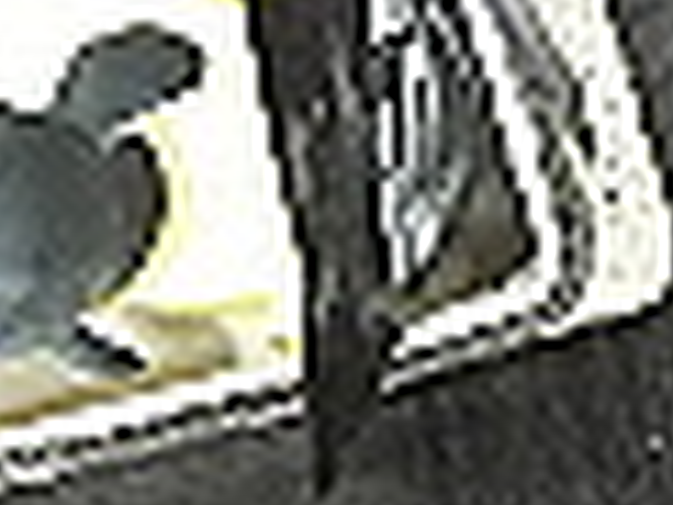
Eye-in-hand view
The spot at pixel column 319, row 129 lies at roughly 277 mm from the camera.
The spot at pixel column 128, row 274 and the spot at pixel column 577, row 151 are 201 mm apart.
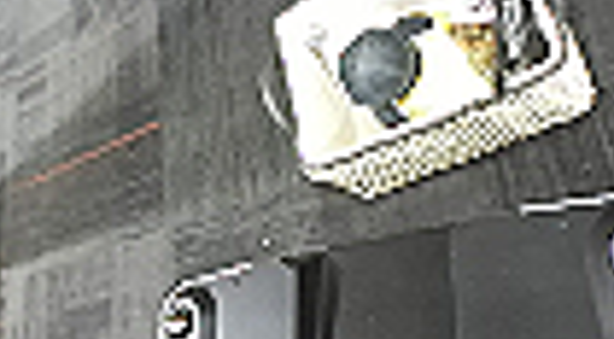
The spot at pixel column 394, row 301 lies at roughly 554 mm from the camera.
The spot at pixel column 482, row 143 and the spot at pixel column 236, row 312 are 405 mm apart.
